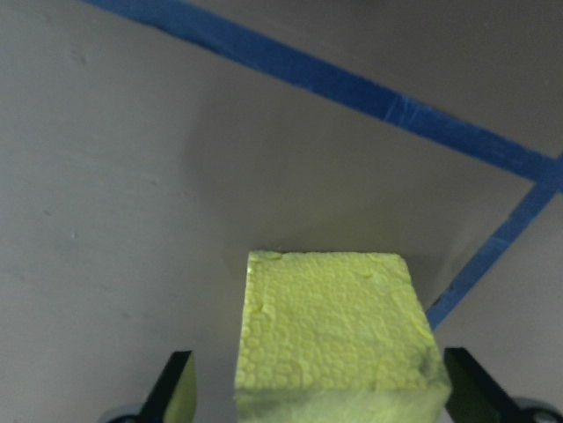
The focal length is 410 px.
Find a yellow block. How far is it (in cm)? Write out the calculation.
Pixel: (339, 347)
Opposite edges: (241, 337), (432, 337)
Size in pixels = 432 - 241 = 191 px
Actual size ≈ 5.8 cm
Depth = focal length · actual size / size in pixels = 410 · 5.8 / 191 = 12.5 cm
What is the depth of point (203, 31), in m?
0.114
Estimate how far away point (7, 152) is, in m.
0.132
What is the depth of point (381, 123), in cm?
13.0
